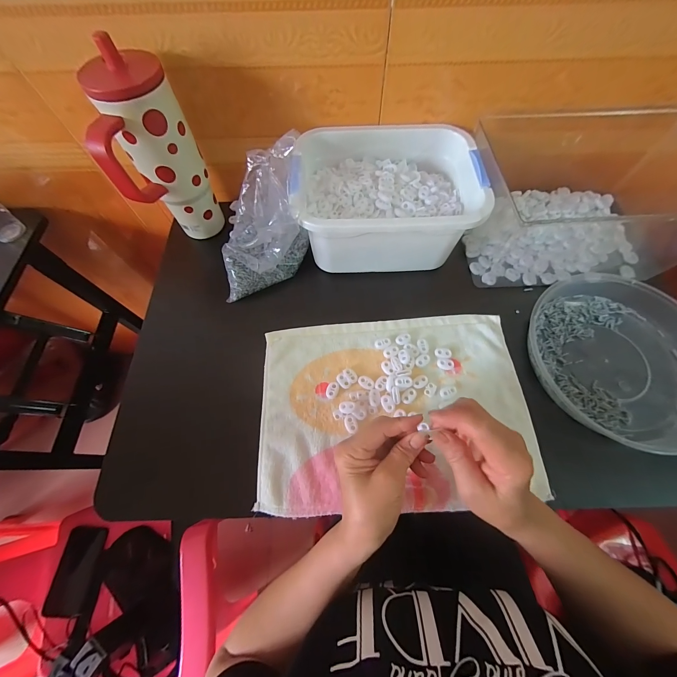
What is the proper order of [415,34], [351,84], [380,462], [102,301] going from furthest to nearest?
[102,301] → [351,84] → [415,34] → [380,462]

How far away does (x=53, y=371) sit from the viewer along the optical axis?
1043mm

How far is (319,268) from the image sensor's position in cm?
45.1

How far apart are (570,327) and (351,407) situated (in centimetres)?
33.4

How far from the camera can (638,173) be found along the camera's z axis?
0.47 m

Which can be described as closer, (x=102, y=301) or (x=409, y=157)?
(x=409, y=157)

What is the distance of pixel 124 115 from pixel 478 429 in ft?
1.56

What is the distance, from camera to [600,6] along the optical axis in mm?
311

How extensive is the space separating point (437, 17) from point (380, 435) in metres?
0.46

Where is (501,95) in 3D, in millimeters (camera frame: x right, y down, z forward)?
(224, -335, 392)

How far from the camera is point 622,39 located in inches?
13.11

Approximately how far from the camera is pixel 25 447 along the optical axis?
78.3 centimetres

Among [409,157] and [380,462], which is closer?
[380,462]

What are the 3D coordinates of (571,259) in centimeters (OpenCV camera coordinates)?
(36.8, -12.5, 45.1)

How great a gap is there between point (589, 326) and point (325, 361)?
38.4 cm

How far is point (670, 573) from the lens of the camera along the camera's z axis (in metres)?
0.52

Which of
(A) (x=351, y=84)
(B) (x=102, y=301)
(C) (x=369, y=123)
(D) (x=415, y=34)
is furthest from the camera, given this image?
(B) (x=102, y=301)

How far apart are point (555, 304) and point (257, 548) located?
1.12m

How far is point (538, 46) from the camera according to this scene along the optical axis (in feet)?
1.13

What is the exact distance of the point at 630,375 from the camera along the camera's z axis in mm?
386

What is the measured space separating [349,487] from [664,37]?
61.7 centimetres

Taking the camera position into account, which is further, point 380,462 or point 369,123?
point 369,123

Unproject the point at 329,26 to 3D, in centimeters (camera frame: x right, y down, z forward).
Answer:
(-1.1, -35.4, 32.3)
